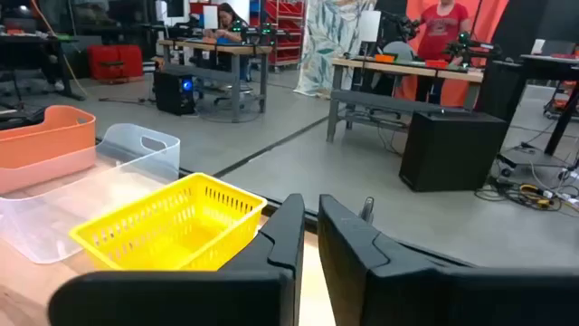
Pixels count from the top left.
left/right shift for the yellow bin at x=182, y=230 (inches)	5.2 left
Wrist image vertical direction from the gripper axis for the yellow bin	down
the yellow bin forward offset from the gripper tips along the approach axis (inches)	7.5
